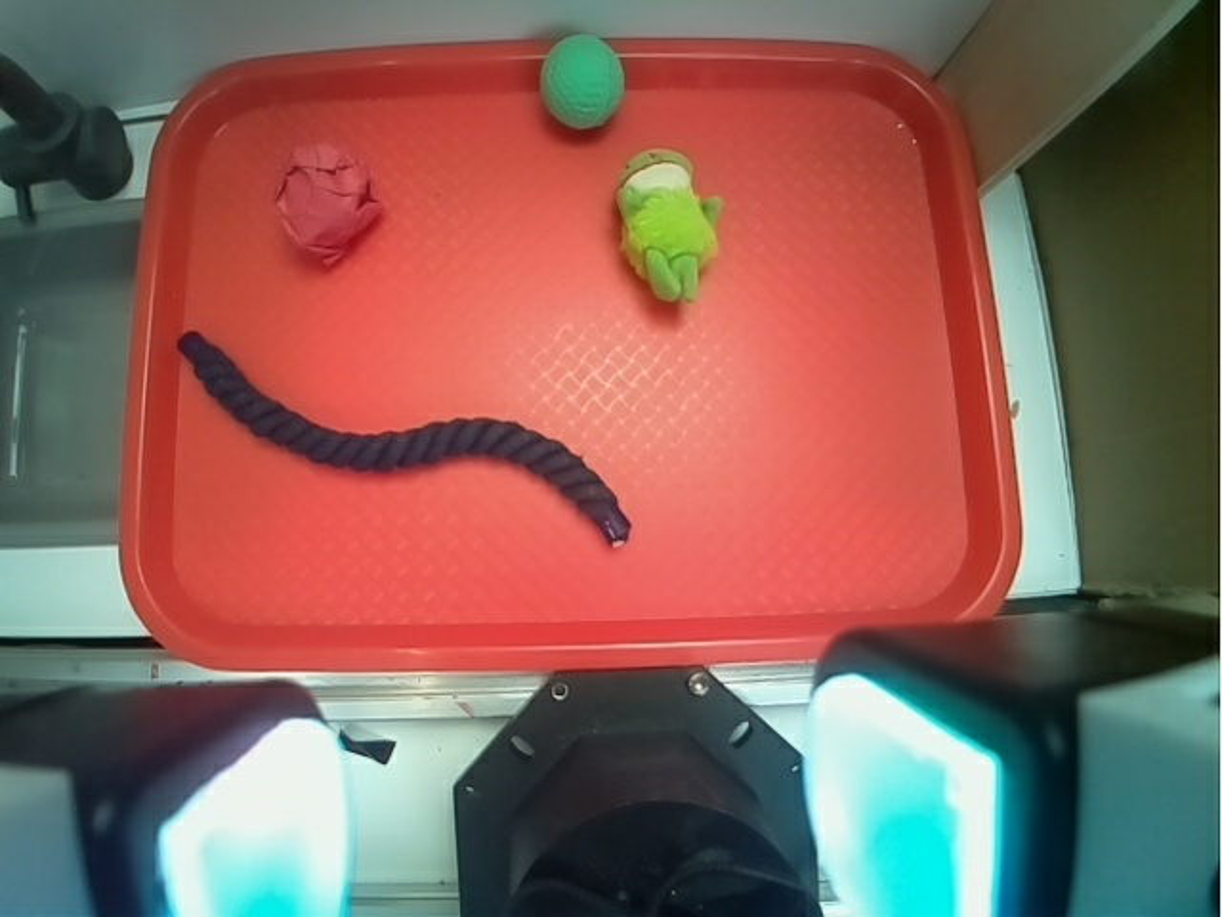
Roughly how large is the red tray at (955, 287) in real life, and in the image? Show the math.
Actual span ~ 40.8 cm
Opposite edges: (131, 363), (999, 349)
Apparent span = sqrt((999 - 131)**2 + (363 - 349)**2) = 868 px
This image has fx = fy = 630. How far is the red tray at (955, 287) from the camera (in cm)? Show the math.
Distance = focal length * actual span / apparent span = 630 * 40.8 / 868 = 29.6 cm
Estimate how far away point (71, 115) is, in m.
0.280
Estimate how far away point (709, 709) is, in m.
0.260
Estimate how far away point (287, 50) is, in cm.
29.9
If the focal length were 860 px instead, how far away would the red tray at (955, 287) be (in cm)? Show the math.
Distance = focal length * actual span / apparent span = 860 * 40.8 / 868 = 40.4 cm
